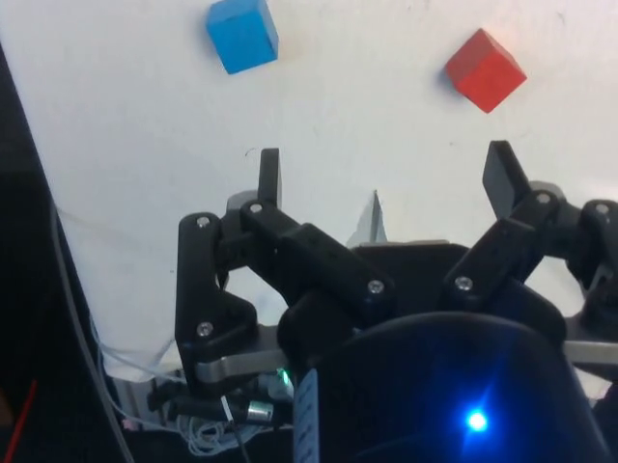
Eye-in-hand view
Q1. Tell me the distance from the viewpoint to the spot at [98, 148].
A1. Approx. 0.649 m

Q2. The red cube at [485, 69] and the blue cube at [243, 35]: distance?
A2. Approx. 0.223 m

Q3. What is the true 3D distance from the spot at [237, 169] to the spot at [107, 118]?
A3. Approx. 0.146 m

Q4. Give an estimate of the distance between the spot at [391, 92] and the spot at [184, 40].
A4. Approx. 0.213 m

